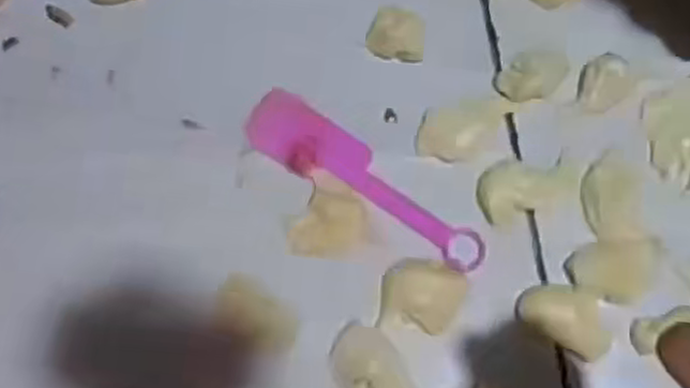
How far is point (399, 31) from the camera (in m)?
0.547
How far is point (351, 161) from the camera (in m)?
0.518
